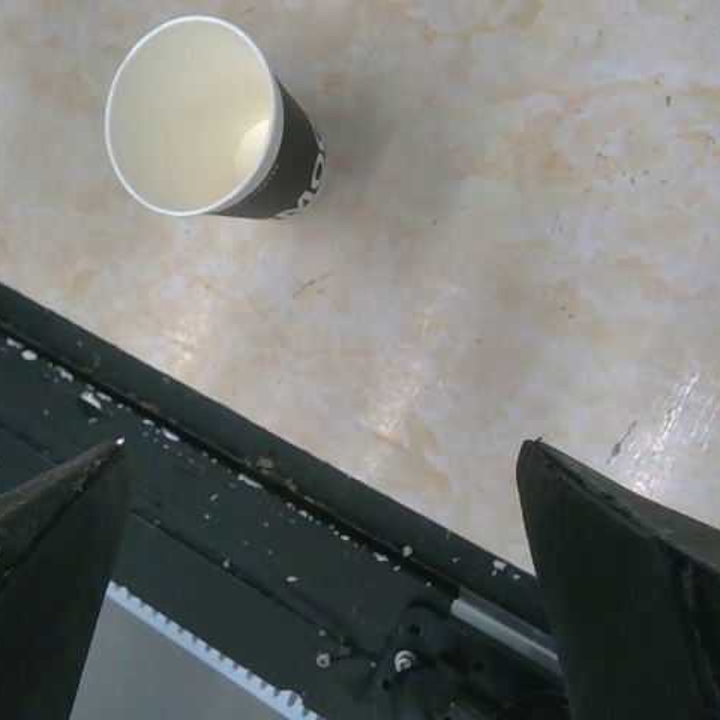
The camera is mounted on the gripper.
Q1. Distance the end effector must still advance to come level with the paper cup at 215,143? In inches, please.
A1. 10.4

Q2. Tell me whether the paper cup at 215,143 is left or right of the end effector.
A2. left

